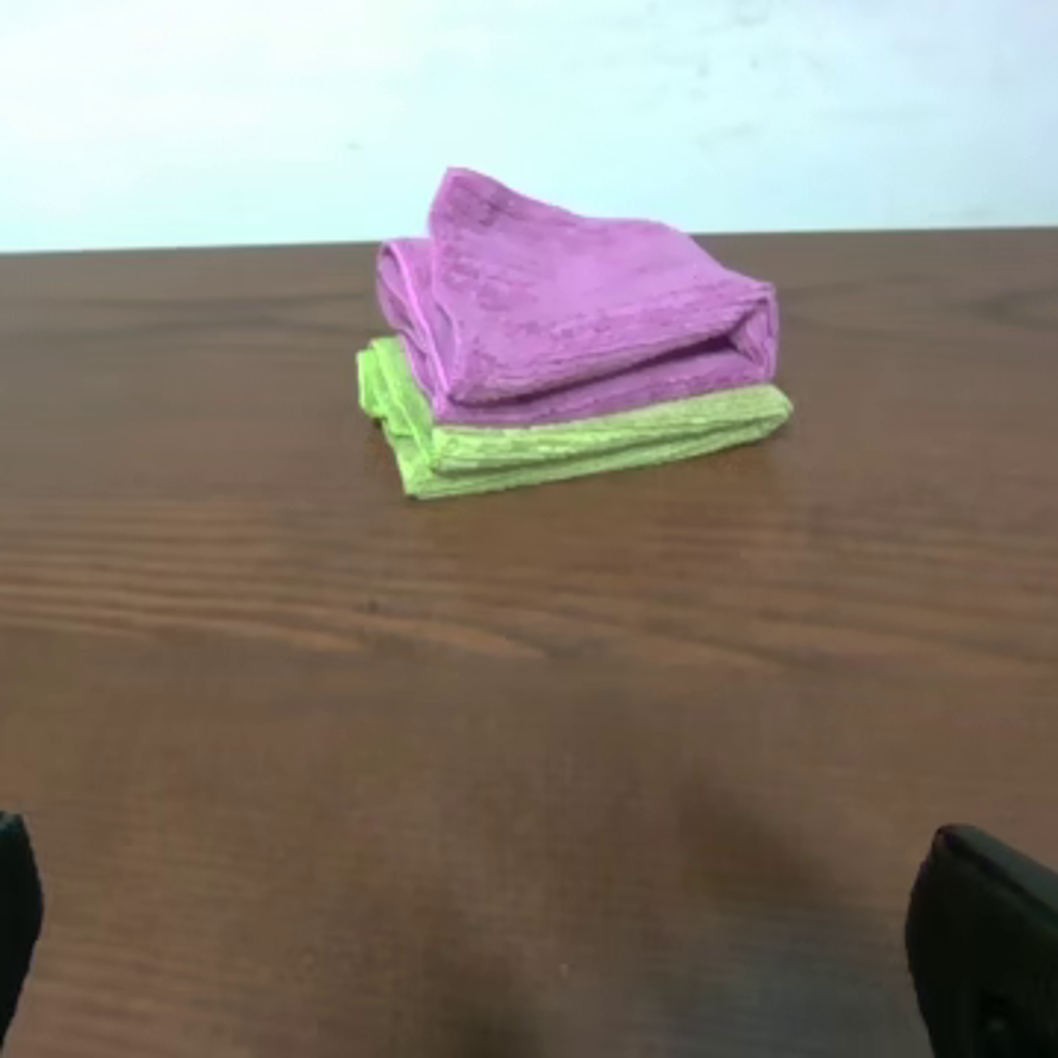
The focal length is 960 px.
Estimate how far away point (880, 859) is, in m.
0.25
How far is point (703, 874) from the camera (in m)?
0.25
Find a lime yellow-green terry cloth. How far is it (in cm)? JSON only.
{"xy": [462, 459], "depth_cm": 37.1}
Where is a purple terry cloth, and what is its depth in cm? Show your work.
Location: (571, 318)
Edge pixels: (380, 296), (774, 296)
Apparent size = 774 - 380 = 394 px
True size ≈ 15.8 cm
Depth = focal length · true size / apparent size = 960 · 15.8 / 394 = 38.5 cm
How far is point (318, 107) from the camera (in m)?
0.59
